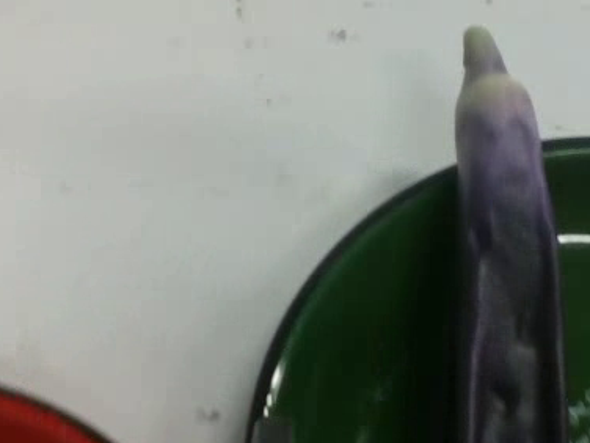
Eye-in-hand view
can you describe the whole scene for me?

a purple eggplant with a paler tip is lying over the edge of a shiny green dish with a dark rim. the surface underneath is white with some small dark specks. part of something red with a dark rim shows in the bottom left corner.

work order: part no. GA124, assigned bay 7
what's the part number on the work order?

GA124

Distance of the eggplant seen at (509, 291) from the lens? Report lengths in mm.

Estimated at 278 millimeters.

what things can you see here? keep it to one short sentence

a long purple eggplant, a green dish with a dark rim, and part of a red dish on a white surface.

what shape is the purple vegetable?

long and narrow

